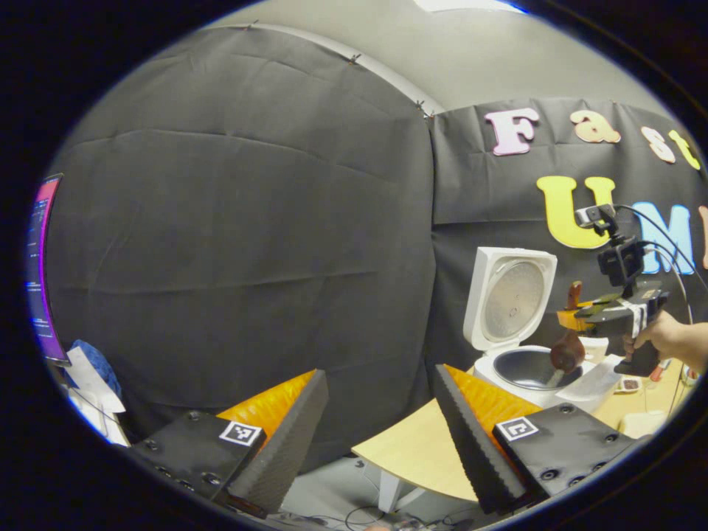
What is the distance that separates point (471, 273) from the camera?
954mm

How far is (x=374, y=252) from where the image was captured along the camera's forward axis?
858 mm

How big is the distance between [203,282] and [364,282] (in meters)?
0.53

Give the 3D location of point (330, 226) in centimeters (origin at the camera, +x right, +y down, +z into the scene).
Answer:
(-7.6, -13.7, 72.3)

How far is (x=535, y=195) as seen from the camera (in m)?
0.72

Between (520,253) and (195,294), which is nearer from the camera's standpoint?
(520,253)

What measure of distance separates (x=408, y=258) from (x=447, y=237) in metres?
0.24

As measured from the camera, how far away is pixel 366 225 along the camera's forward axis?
2.707ft

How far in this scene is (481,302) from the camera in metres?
0.41

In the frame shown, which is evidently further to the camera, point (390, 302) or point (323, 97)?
point (390, 302)

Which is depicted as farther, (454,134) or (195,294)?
(454,134)

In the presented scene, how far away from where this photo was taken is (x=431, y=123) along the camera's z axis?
1.13m

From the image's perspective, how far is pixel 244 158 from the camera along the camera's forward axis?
507 mm

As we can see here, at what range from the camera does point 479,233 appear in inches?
36.22

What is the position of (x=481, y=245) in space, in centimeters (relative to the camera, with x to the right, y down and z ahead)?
(55.2, -9.9, 91.5)

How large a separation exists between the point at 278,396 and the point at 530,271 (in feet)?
1.80

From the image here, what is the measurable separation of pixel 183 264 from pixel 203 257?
5.5 centimetres
